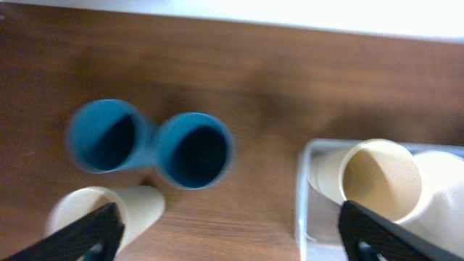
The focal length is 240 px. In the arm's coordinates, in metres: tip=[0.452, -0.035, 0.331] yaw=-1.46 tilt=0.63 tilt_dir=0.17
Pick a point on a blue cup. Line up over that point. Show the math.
Blue cup: at (110, 136)
Spot straight below the gripper: (240, 182)
Error right in the picture ≈ -0.197 m
Error up in the picture ≈ 0.069 m
Picture right, in the arm's axes = (cos(yaw), sin(yaw)) = (cos(-1.46), sin(-1.46)) = (0.111, -0.994)
Picture up, in the arm's axes = (-sin(yaw), cos(yaw)) = (0.994, 0.111)
Move = error right × picture right + error up × picture up = -0.197 × (0.111, -0.994) + 0.069 × (0.994, 0.111) = (0.047, 0.203) m
Goal = tip + move = (0.452, -0.035) + (0.047, 0.203) = (0.499, 0.168) m
Distance to move = √(0.047² + 0.203²) = 0.208 m
Lined up already (within 0.02 m)? 0.208 ≥ 0.02, so no
